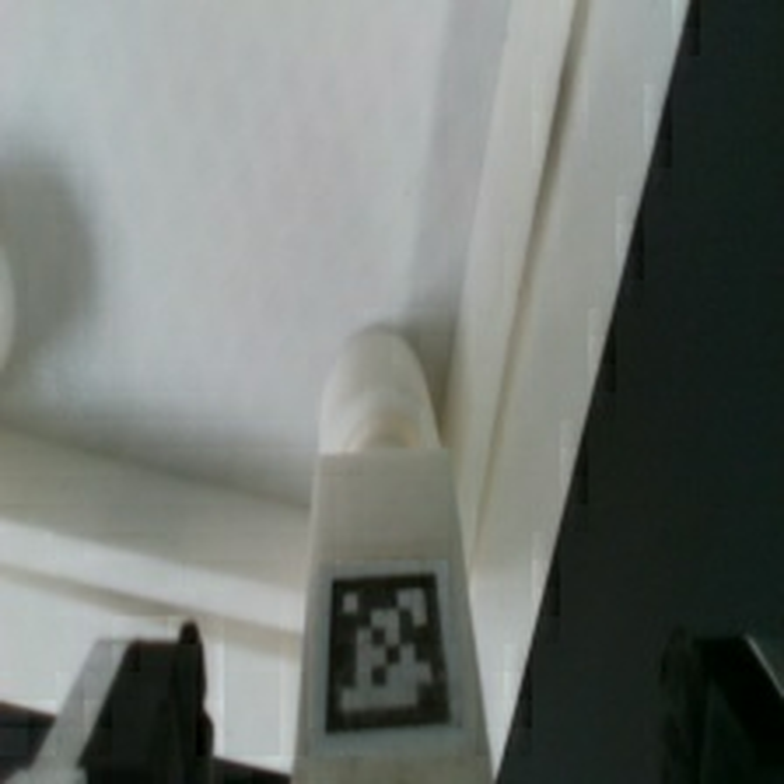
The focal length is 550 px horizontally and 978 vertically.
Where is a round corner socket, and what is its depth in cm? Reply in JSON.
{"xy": [376, 397], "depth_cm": 13.5}
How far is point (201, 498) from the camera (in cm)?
15.3
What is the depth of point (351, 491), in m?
0.115
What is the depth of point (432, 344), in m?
0.159
